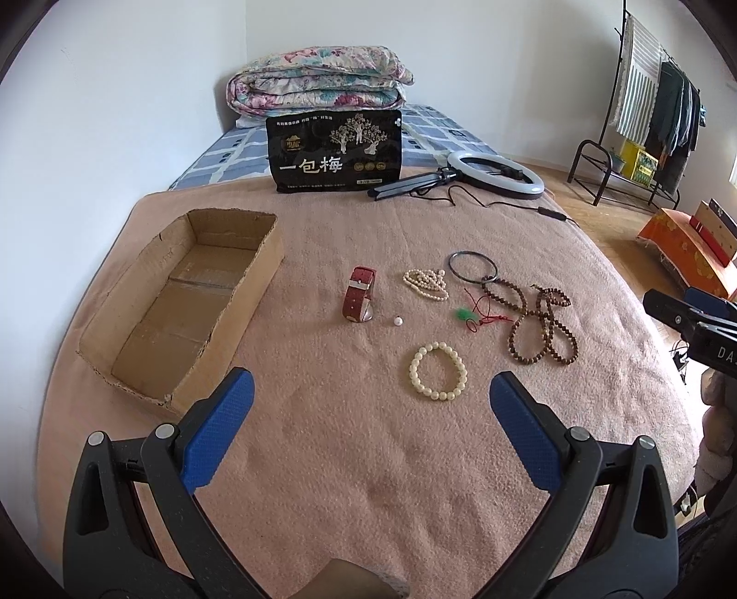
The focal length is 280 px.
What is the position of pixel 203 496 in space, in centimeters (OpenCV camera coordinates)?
(-14.2, 17.6, 16.4)

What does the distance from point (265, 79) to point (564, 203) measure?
164.3 cm

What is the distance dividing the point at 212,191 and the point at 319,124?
0.872 feet

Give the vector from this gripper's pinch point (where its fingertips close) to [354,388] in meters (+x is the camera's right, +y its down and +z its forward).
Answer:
(-0.013, 0.054, 0.119)

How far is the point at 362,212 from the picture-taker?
17.97 inches

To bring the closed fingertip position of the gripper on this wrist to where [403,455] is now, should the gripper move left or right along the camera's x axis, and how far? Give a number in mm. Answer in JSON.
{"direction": "right", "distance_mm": 29}

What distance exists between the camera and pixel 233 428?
0.282 feet

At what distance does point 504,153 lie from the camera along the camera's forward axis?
1.65 metres

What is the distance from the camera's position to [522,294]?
332 mm

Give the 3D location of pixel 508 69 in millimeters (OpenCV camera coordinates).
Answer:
(863, -1375, 1202)

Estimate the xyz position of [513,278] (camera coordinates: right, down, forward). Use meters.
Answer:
(0.200, -0.016, 0.358)

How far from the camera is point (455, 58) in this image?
117.2 centimetres

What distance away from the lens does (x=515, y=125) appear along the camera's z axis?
1.50 meters

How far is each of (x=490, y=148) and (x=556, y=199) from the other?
32.84 inches

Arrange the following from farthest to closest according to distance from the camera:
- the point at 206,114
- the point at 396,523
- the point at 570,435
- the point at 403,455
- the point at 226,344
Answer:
the point at 206,114
the point at 226,344
the point at 403,455
the point at 396,523
the point at 570,435

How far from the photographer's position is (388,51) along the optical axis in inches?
32.12

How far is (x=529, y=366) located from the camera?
0.27m

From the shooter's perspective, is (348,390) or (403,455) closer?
(403,455)

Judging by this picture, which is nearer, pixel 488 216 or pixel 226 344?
pixel 226 344

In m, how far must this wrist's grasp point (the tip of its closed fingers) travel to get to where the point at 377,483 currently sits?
0.14

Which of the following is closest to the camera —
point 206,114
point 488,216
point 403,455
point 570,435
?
point 570,435

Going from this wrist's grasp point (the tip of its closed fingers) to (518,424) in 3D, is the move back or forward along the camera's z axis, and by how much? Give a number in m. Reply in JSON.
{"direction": "back", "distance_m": 0.050}

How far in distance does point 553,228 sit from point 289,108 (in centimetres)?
101.3

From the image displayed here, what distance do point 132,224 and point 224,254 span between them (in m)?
0.30

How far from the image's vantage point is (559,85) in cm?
122.7

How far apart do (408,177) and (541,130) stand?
177.6 centimetres
